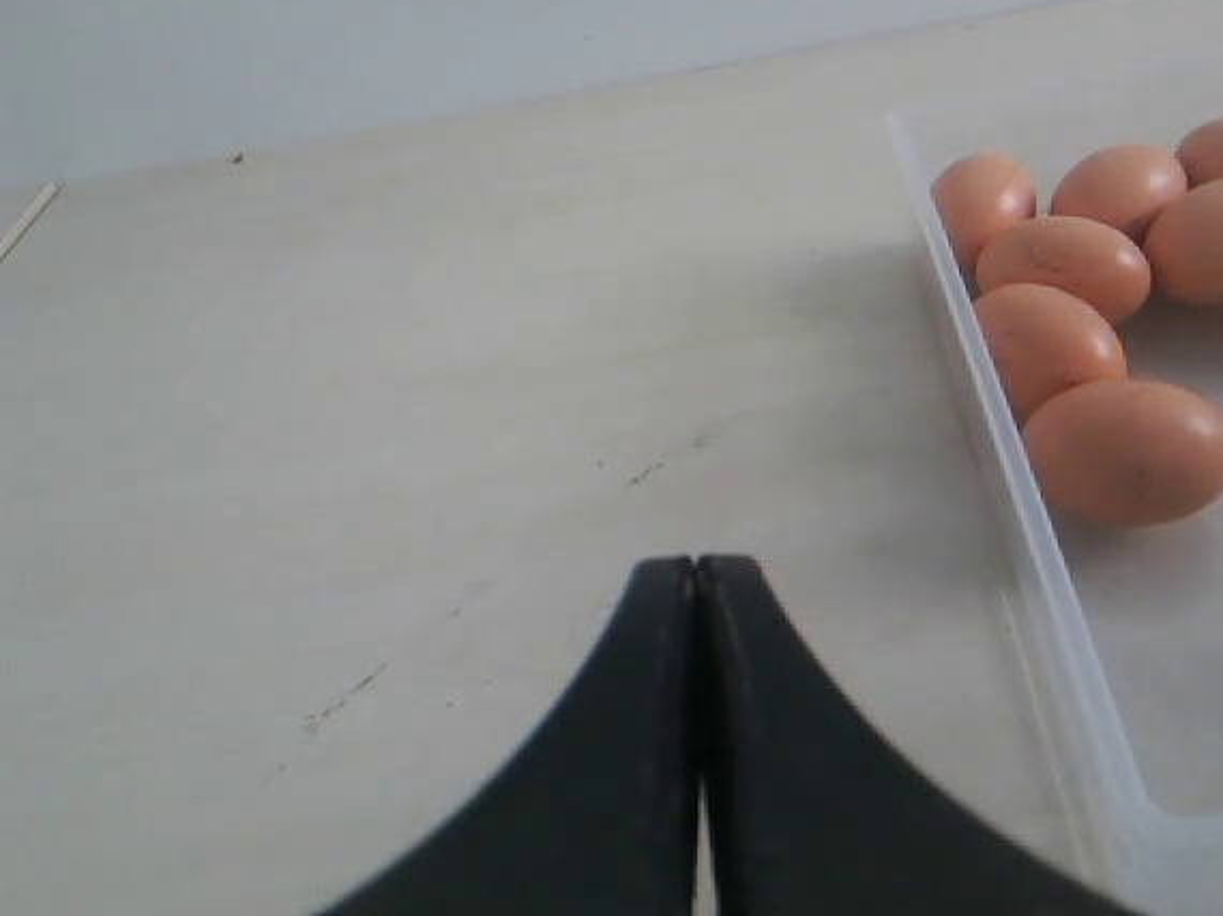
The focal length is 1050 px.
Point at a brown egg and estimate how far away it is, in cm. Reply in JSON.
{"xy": [1127, 453], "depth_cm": 28.8}
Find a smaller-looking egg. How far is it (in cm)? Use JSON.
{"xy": [983, 191], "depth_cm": 39.6}
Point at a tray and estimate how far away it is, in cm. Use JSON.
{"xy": [1198, 648], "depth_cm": 28.2}
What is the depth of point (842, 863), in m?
0.063
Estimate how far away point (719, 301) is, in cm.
44.7
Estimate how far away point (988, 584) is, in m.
0.312
